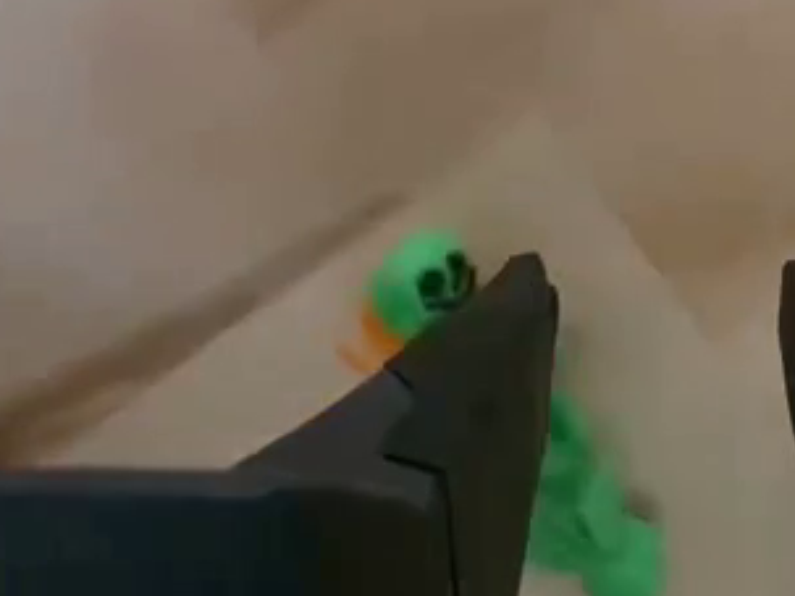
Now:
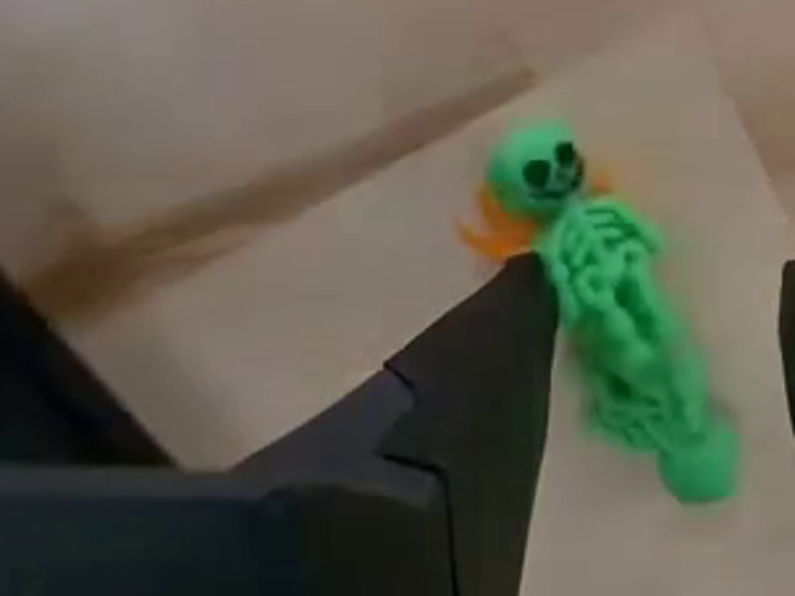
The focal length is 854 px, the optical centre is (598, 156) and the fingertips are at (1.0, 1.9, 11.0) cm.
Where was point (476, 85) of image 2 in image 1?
[345, 210]
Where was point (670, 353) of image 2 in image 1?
[579, 463]
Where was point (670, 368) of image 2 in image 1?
[576, 488]
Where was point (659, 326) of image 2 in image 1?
[570, 434]
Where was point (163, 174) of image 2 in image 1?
[27, 343]
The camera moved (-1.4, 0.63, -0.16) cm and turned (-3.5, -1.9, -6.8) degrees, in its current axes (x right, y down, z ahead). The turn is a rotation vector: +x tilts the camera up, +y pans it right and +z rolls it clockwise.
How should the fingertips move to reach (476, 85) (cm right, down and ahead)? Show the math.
Match in image 1: (345, 210)
Lens distortion: small
Without the rotation = (345, 210) rotated by (3.5, 1.9, 6.8) degrees = (374, 129)
Parallax in x = 374 - 476 = -102 px
Pixels from centre = 374 - 598 = -224 px
Depth = (focal length * move right - pixels from centre * move ahead) / parallax = (854 * (-1.4) - (-224) * (-0.16)) / (-102) = (-1195.6 - 35.84) / (-102) = -1231.44 / (-102) = 12.1 cm
Right of the camera = (x - centre x) * depth / focal length = (476 - 598) * 12.1 / 854 = -1.7 cm
Down from the camera = (y - centre y) * depth / focal length = (85 - 156) * 12.1 / 854 = -1.0 cm
Offset = (right, down, depth) - fingertips = (-1.7, -1.0, 12.1) - (1.0, 1.9, 11.0) = (-2.7, -2.9, 1.1) cm
Would closing now pinch that exact spot? no
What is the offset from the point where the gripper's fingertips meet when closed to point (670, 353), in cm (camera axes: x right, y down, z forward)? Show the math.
Match in image 1: (579, 463)
Lens distortion: small
Without the rotation = (579, 463) rotated by (3.5, 1.9, 6.8) degrees = (575, 403)
Parallax in x = 575 - 670 = -95 px
Pixels from centre = 575 - 598 = -23 px
Depth = (focal length * move right - pixels from centre * move ahead) / parallax = (854 * (-1.4) - (-23) * (-0.16)) / (-95) = (-1195.6 - 3.68) / (-95) = -1199.28 / (-95) = 12.6 cm
Right of the camera = (x - centre x) * depth / focal length = (670 - 598) * 12.6 / 854 = 1.1 cm
Down from the camera = (y - centre y) * depth / focal length = (353 - 156) * 12.6 / 854 = 2.9 cm
Offset = (right, down, depth) - fingertips = (1.1, 2.9, 12.6) - (1.0, 1.9, 11.0) = (0.1, 1.0, 1.6) cm
Would closing now pinch that exact spot? maybe
